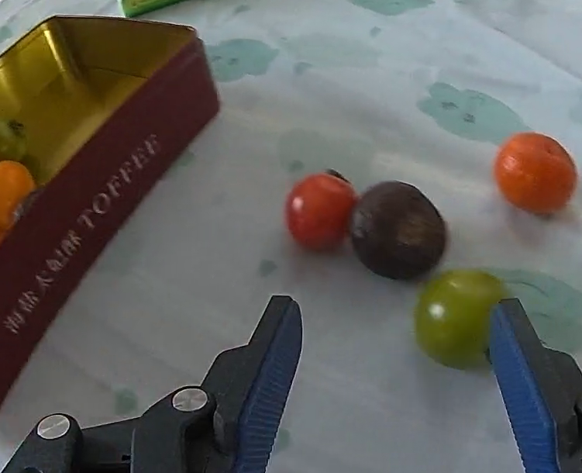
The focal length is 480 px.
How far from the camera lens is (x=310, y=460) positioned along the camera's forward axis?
6.15 inches

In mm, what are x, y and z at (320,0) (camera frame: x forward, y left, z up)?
(344, -17, 185)

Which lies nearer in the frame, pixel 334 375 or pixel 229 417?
pixel 229 417

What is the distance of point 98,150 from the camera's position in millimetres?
206

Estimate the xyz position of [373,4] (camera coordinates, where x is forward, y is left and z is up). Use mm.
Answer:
(328, -58, 176)

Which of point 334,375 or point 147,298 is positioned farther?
point 147,298

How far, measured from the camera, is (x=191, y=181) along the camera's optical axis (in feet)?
0.81

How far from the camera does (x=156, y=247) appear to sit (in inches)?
8.84

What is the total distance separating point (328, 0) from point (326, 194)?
0.741 ft

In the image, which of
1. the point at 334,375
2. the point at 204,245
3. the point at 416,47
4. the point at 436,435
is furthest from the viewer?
the point at 416,47

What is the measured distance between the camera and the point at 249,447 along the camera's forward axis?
0.08 m

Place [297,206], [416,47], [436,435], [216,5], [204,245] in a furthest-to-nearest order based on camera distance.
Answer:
[216,5], [416,47], [204,245], [297,206], [436,435]

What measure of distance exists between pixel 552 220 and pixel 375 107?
0.381ft

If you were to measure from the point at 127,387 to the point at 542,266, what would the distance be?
0.18 meters

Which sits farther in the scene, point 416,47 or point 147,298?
point 416,47

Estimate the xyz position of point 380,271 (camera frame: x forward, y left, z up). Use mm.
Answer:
(182, -34, -14)

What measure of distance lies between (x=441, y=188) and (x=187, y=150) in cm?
14.0

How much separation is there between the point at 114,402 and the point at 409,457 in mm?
118

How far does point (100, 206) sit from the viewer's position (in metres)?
0.22

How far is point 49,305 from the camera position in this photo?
20.6cm

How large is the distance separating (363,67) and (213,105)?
95 mm

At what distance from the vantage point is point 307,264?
0.20m

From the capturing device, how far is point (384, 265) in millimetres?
179
